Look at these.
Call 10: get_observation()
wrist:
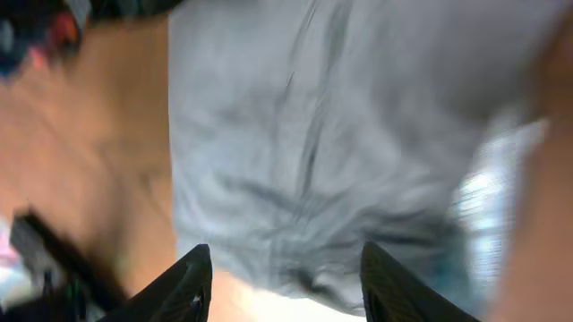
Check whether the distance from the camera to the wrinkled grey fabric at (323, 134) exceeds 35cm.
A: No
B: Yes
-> A
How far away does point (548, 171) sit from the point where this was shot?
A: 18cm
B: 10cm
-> A
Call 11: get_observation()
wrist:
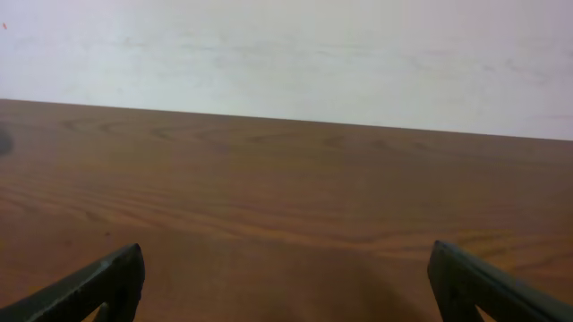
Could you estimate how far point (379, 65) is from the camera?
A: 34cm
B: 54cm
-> B
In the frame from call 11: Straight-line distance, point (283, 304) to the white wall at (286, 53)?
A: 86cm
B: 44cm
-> B
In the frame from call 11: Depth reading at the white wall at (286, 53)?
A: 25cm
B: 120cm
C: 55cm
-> C
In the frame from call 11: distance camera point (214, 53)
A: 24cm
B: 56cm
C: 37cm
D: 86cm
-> B
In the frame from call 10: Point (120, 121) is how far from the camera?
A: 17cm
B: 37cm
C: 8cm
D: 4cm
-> B
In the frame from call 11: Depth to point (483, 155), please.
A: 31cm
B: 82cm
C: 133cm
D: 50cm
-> D
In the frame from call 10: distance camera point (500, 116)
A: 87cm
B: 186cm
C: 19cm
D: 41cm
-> C
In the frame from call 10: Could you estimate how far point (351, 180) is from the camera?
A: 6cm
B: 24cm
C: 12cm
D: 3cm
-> B
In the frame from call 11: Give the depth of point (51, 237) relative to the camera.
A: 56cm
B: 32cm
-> B
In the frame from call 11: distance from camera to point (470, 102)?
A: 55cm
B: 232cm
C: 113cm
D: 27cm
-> A
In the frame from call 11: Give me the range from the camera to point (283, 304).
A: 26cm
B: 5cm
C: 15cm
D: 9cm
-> A
